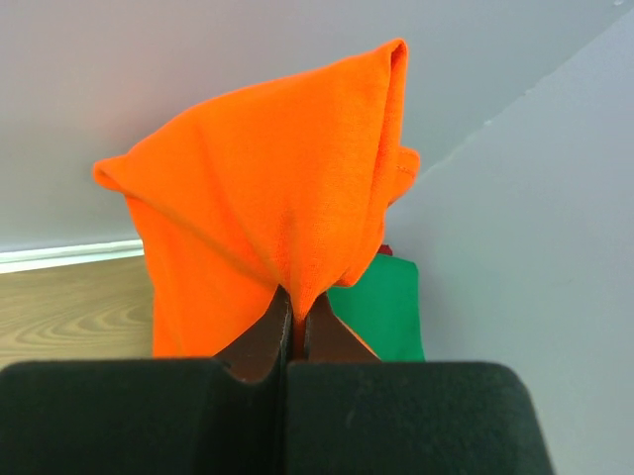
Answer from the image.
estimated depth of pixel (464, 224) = 40.3 centimeters.
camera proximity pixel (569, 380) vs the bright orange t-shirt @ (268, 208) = The bright orange t-shirt @ (268, 208).
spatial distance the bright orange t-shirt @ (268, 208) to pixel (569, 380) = 31.2 centimeters.
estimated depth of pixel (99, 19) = 16.7 centimeters.
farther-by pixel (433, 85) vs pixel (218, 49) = 8.0 centimeters.
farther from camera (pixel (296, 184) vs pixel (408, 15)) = Pixel (408, 15).
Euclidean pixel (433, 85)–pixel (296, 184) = 19.7 centimeters.
